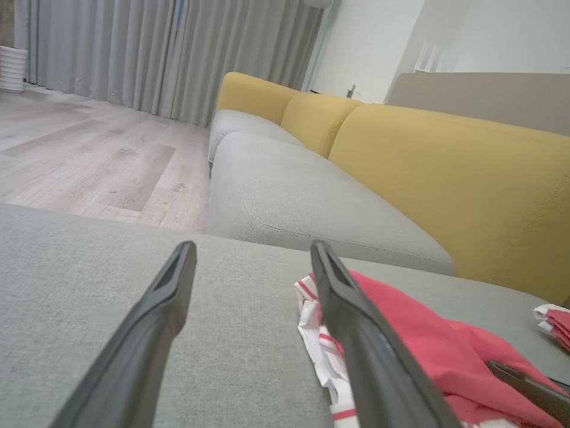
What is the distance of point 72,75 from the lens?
290.8cm

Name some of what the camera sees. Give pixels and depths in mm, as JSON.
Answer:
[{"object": "garment", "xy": [423, 344], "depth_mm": 232}]

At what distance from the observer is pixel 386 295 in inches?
9.92

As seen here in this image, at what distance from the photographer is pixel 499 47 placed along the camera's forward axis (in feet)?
4.943

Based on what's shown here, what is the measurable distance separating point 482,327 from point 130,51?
373.1 centimetres

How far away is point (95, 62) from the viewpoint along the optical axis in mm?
2922

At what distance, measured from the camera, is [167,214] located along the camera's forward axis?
3.802 ft

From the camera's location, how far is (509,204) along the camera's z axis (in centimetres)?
70.8

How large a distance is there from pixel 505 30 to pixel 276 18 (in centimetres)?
240.0

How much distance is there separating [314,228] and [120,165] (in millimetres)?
1333

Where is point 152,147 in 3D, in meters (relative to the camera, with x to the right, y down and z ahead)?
(-0.944, -0.476, 1.997)

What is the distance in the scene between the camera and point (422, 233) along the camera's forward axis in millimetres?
802

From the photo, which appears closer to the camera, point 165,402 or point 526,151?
point 165,402

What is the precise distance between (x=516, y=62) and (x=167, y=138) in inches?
89.35

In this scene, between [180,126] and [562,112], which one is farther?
[180,126]

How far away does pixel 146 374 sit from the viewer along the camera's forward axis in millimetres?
57

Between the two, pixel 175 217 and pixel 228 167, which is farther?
pixel 175 217

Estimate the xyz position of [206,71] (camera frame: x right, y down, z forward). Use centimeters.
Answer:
(-87.9, -160.1, 322.9)
